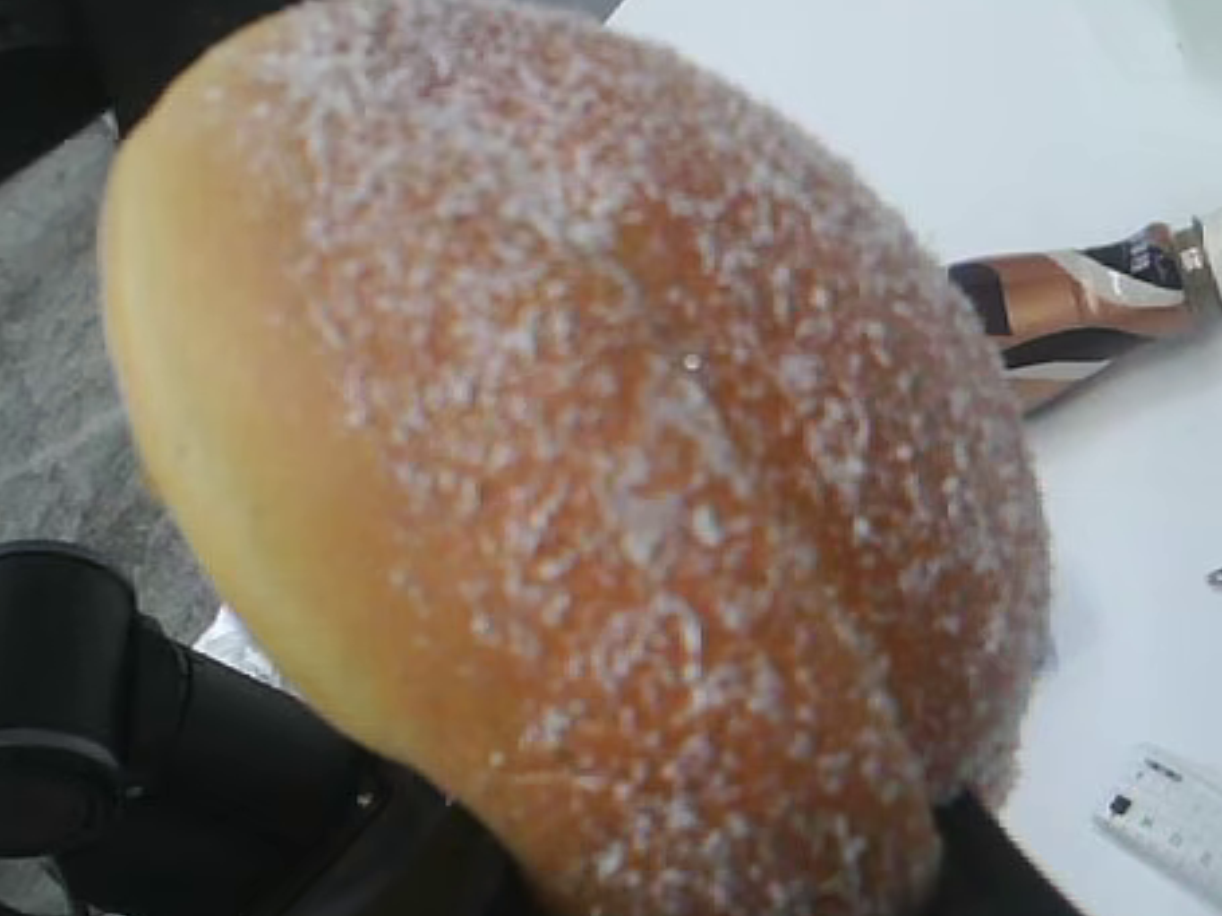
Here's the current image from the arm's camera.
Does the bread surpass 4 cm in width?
Yes
